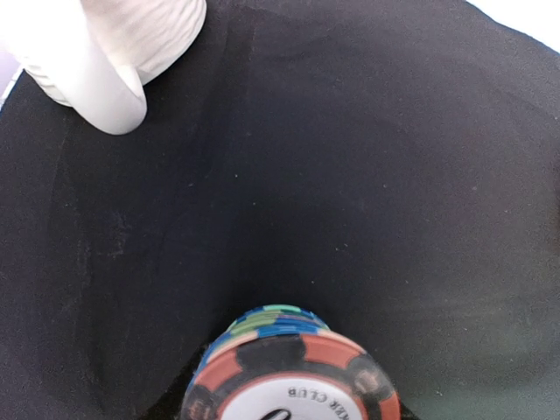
Determine the distance from pixel (64, 303) to pixel (290, 234). [cm]

Approx. 10.0 cm

How far does pixel (290, 234) lie from the point of view of this shot in cm?

Approx. 10.6 cm

Checking: how far is pixel (418, 66) from my camera right now in cm?

Approx. 12.5 cm

I want to know how far pixel (491, 341) is from the camera. [cm]

Approx. 9.3 cm

